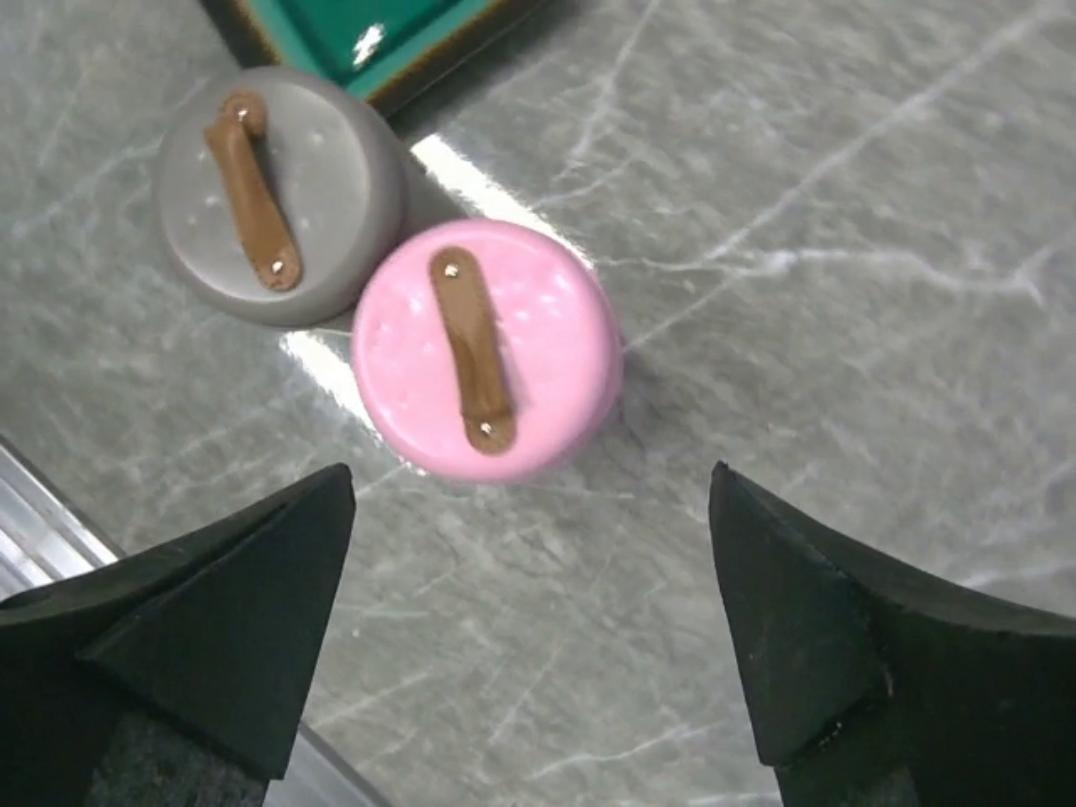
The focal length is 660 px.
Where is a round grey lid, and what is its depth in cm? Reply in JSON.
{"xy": [327, 152], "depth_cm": 26.5}
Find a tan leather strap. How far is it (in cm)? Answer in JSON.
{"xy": [266, 242], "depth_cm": 26.4}
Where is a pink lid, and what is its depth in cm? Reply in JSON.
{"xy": [559, 335], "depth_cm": 25.4}
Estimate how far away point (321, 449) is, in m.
0.44
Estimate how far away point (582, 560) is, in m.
0.42
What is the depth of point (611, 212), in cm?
41.2
